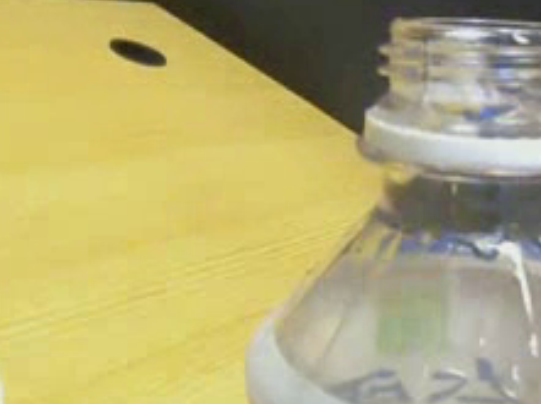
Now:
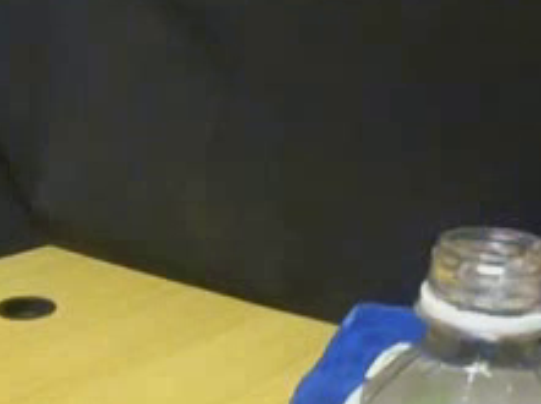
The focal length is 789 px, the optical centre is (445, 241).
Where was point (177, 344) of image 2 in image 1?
[275, 146]
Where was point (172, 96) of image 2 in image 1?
out of view
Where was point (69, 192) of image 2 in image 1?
out of view
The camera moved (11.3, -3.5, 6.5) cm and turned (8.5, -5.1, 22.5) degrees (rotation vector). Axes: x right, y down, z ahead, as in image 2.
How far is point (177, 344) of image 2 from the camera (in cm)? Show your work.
Match in image 1: (275, 146)
Lens distortion: too large to triangulate
Depth by eye ≈ 55.4 cm
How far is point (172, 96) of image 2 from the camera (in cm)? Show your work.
Match in image 1: out of view, so can't triangulate
Depth by eye ≈ 60.5 cm
